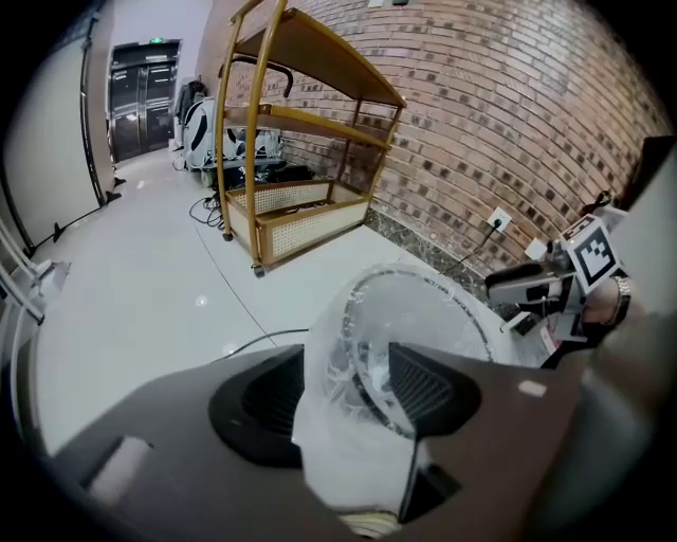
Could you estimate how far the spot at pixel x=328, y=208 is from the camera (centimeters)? 56.8 cm
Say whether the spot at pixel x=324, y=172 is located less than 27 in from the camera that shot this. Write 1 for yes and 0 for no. 0
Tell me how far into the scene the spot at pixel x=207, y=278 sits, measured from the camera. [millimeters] 423 mm
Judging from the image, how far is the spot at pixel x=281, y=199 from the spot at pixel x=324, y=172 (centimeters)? 45.5 cm
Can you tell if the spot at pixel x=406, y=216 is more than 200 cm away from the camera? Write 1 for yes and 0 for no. 0
